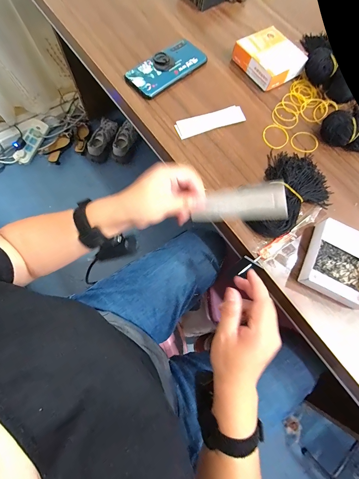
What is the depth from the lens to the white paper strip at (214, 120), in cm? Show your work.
Edge pixels: (176, 131), (242, 111)
Real size across the line of sight ≈ 12.7 cm
Size in pixels = √((242 - 176)² + (131 - 111)²) = 69 px
Focal length ≈ 230 px
Depth = focal length × real size / size in pixels = 230 × 12.7 / 69 = 42.3 cm
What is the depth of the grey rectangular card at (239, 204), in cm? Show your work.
Edge pixels: (191, 215), (287, 211)
Real size across the line of sight ≈ 11.6 cm
Size in pixels = √((287 - 191)² + (215 - 211)²) = 96 px
Depth = focal length × real size / size in pixels = 230 × 11.6 / 96 = 27.8 cm
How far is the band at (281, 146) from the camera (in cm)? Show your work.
Edge pixels: (262, 136), (289, 136)
Real size across the line of sight ≈ 4.9 cm
Size in pixels = 289 - 262 = 27 px
Depth = focal length × real size / size in pixels = 230 × 4.9 / 27 = 41.7 cm
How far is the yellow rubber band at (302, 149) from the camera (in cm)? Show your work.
Edge pixels: (290, 142), (318, 142)
Real size across the line of sight ≈ 5.3 cm
Size in pixels = 318 - 290 = 28 px
Depth = focal length × real size / size in pixels = 230 × 5.3 / 28 = 43.5 cm
